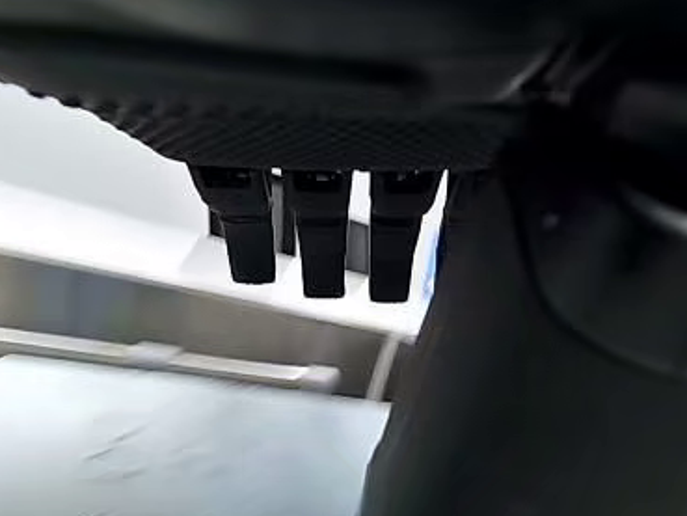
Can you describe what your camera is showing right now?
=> Dark, shadowed parts fill the top and right of the view, with black prongs hanging down from a textured edge. Behind them is a bright white area, and below that a pale rail-like bar runs above a light, smooth surface at the lower left. The picture is somewhat blurry, so the finer details are hard to make out.
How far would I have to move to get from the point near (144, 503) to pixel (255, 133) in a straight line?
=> Roughly 8.9 centimeters.
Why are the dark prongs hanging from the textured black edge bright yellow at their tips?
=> Their tips aren't yellow; the prongs are black all the way down.
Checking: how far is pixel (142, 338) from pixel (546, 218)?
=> Roughly 32.4 centimeters.
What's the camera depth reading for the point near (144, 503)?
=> I'd estimate 11.8 centimeters.
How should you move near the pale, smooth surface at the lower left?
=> Approach it slowly and touch it only lightly, since the blurry view makes it hard to tell what it is made of.
